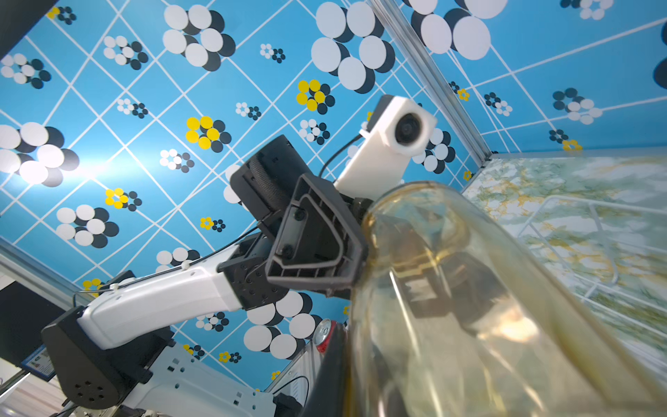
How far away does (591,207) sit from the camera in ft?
1.273

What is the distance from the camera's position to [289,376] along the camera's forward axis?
2.205 feet

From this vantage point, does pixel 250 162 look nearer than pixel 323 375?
No

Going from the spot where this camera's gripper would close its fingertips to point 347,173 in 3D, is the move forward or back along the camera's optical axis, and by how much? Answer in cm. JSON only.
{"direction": "forward", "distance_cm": 8.5}

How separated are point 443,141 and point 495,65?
233mm

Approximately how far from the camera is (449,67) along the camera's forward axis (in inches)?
24.66

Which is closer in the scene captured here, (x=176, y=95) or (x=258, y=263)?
(x=258, y=263)

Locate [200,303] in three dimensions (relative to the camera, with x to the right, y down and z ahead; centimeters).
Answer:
(-16.7, 10.4, 25.4)

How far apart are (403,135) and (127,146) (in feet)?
2.252

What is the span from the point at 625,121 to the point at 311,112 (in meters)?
0.640

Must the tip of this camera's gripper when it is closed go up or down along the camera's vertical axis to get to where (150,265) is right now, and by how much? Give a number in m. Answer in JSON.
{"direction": "down", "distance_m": 0.101}

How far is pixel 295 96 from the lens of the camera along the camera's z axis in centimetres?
61.2

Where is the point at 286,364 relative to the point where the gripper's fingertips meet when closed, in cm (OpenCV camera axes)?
(-20.4, 41.4, 61.6)

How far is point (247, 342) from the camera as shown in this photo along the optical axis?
0.673 m

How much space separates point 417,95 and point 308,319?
0.710 meters

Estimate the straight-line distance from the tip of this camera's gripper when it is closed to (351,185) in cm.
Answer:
11.0

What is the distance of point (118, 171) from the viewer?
0.549 m

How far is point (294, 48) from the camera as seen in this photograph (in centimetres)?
59.4

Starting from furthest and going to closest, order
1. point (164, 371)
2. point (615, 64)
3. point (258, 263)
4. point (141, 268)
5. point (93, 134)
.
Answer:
point (141, 268) → point (93, 134) → point (615, 64) → point (164, 371) → point (258, 263)

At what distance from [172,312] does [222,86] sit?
0.509 m

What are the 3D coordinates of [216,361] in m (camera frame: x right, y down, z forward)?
(-0.389, 0.425, 0.661)

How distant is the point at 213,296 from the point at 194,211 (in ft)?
1.444

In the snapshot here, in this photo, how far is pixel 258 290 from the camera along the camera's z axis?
0.795 feet

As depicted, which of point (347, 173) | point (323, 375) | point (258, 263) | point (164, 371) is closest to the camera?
point (323, 375)

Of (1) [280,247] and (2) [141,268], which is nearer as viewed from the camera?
(1) [280,247]

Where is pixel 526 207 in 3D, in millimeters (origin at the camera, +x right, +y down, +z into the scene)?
(359, 10, 485)

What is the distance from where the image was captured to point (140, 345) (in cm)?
30.6
